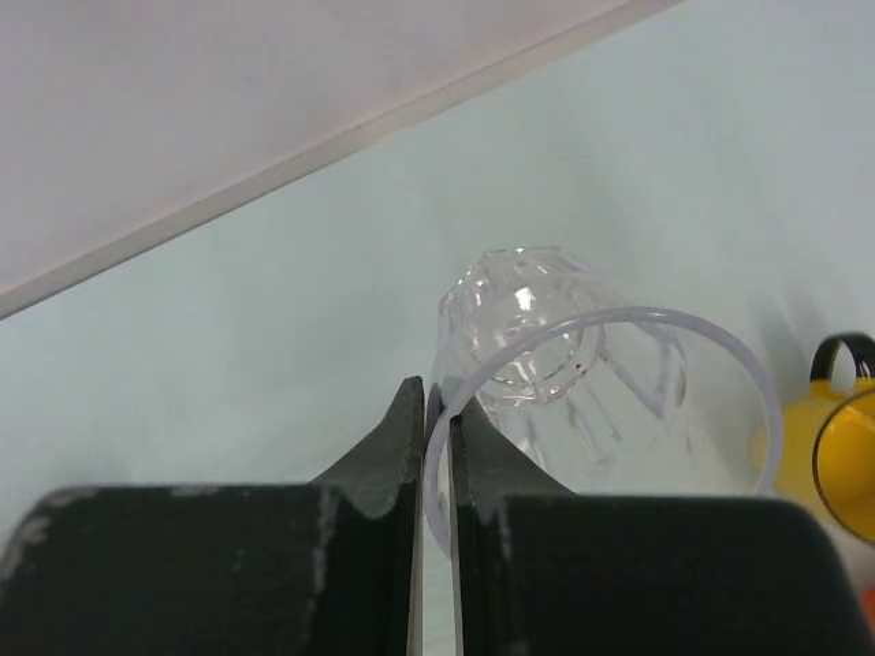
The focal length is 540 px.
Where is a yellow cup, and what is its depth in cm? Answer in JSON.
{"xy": [827, 458], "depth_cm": 30.7}
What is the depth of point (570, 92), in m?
0.440
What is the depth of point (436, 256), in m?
0.441
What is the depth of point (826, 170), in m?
0.391
